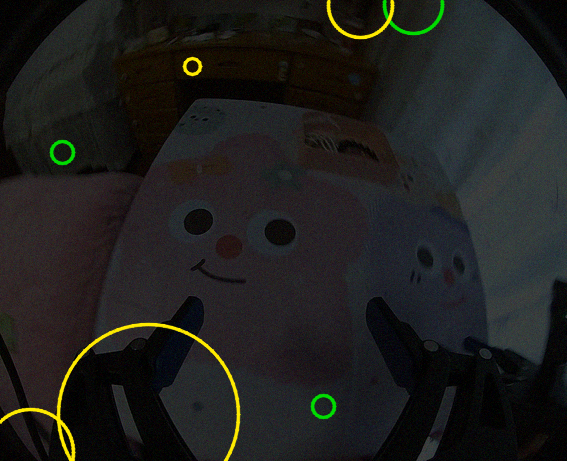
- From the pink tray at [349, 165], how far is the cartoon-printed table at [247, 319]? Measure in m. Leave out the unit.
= 0.281
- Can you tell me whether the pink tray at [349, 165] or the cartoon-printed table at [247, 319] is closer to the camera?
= cartoon-printed table
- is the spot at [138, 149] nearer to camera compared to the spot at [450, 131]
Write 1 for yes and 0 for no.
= 0
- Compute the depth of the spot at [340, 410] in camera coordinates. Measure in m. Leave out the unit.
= 0.197
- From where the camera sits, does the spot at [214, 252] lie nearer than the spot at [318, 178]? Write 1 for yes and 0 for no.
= 1
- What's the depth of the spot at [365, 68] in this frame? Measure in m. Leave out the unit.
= 0.608
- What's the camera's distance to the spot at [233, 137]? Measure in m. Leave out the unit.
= 0.368
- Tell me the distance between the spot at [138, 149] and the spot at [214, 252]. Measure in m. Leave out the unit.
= 1.358
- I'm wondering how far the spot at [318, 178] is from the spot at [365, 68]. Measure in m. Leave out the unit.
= 0.684
